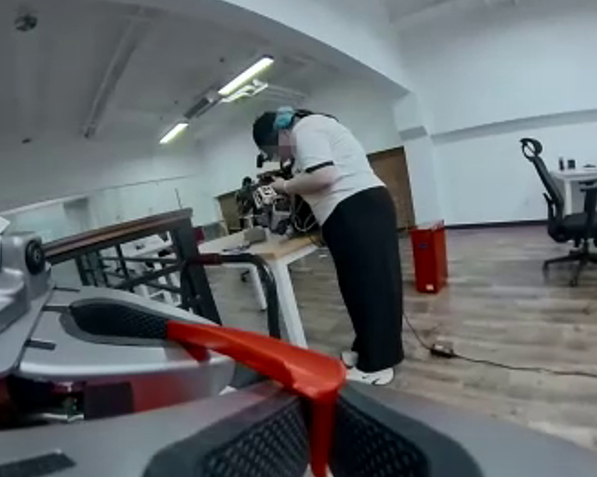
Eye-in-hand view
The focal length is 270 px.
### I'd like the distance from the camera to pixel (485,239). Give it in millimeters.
3021 mm

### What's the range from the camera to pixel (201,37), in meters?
3.218 m

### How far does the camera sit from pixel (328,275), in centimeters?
314.7 cm

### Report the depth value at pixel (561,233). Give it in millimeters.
1573 mm

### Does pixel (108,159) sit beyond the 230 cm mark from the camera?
yes

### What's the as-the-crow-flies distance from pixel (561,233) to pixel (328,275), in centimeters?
232.3 cm

